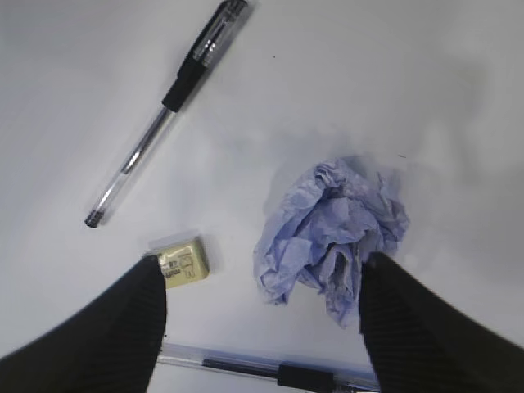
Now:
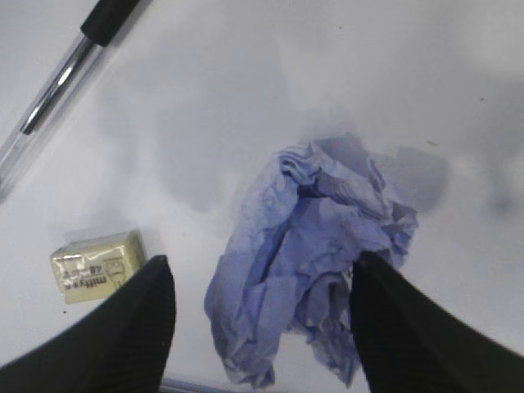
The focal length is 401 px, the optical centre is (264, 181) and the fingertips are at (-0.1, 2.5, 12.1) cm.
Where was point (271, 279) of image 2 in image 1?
[293, 238]
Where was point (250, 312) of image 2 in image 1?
[276, 254]
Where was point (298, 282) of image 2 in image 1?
[313, 246]
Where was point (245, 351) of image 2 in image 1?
[269, 276]
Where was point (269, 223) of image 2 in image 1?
[300, 206]
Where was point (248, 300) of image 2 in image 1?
[276, 247]
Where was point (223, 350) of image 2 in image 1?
[255, 272]
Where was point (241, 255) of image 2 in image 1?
[277, 218]
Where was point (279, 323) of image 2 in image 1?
[294, 265]
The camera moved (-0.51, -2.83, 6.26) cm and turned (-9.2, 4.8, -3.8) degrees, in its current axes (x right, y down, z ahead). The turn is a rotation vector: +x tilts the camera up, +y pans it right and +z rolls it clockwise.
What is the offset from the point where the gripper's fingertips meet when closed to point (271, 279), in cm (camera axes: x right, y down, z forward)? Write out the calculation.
Match in image 1: (293, 238)
Lens distortion: small
Corrected for the turn = (293, 238) rotated by (9.2, -4.8, 3.8) degrees = (258, 174)
Parallax in y = 174 − 279 = -105 px
Pixels from centre = 174 − 181 = -7 px
Depth = (focal length × move down − pixels from centre × move ahead) ÷ parallax = (401 × (-2.83) − (-7) × 6.26) ÷ (-105) = (-1134.83 − (-43.82)) ÷ (-105) = -1091.01 ÷ (-105) = 10.4 cm
Right of the camera = (x − centre x) × depth ÷ focal length = (271 − 264) × 10.4 ÷ 401 = 0.2 cm
Down from the camera = (y − centre y) × depth ÷ focal length = (279 − 181) × 10.4 ÷ 401 = 2.5 cm
From the fingertips = (right, down, depth) − fingertips = (0.2, 2.5, 10.4) − (-0.1, 2.5, 12.1) = (0.3, 0.0, -1.7) cm
Between the fingers? yes
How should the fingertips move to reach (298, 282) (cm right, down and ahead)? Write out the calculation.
Match in image 1: (313, 246)
Lens distortion: small
Corrected for the turn = (313, 246) rotated by (9.2, -4.8, 3.8) degrees = (276, 183)
Parallax in y = 183 − 282 = -99 px
Pixels from centre = 183 − 181 = 2 px
Depth = (focal length × move down − pixels from centre × move ahead) ÷ parallax = (401 × (-2.83) − 2 × 6.26) ÷ (-99) = (-1134.83 − 12.52) ÷ (-99) = -1147.35 ÷ (-99) = 11.6 cm
Right of the camera = (x − centre x) × depth ÷ focal length = (298 − 264) × 11.6 ÷ 401 = 1.0 cm
Down from the camera = (y − centre y) × depth ÷ focal length = (282 − 181) × 11.6 ÷ 401 = 2.9 cm
From the fingertips = (right, down, depth) − fingertips = (1.0, 2.9, 11.6) − (-0.1, 2.5, 12.1) = (1.1, 0.4, -0.5) cm
Between the fingers? yes
